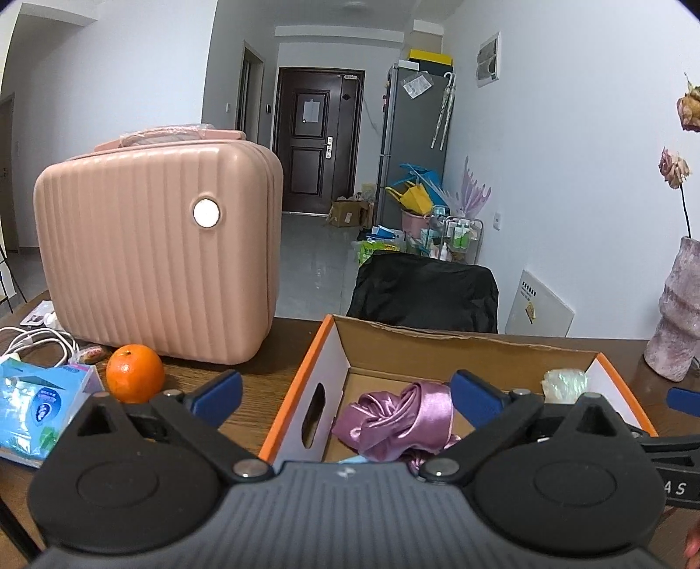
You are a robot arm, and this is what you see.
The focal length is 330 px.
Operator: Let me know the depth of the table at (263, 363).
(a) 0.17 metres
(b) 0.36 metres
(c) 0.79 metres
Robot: b
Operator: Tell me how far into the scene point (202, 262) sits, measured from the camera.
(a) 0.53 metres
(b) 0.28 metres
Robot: b
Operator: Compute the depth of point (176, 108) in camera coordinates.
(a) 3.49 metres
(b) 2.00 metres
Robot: b
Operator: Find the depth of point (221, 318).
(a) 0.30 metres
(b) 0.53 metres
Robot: a
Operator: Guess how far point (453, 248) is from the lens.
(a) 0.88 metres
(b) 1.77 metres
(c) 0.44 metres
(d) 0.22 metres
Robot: b
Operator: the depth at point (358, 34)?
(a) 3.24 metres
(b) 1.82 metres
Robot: a
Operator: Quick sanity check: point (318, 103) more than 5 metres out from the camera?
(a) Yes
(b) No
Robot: b
